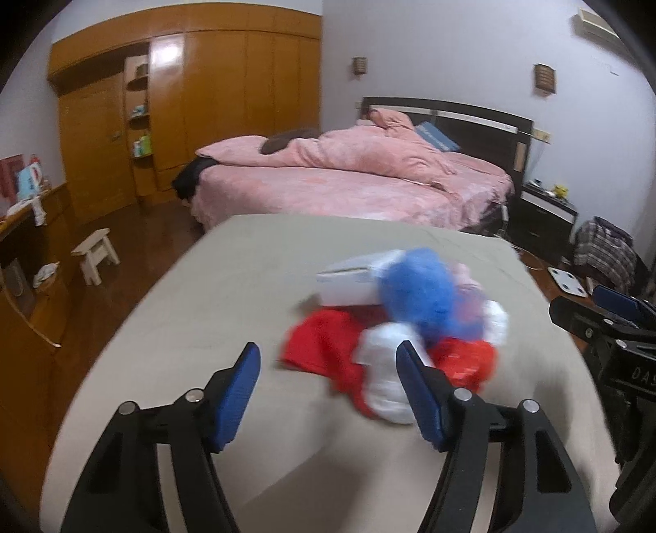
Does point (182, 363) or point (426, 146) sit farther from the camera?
Point (426, 146).
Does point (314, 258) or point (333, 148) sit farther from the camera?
Point (333, 148).
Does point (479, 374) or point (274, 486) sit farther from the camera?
Point (479, 374).
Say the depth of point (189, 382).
Approx. 7.2 inches.
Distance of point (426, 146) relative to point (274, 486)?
Approx. 61.4 inches.
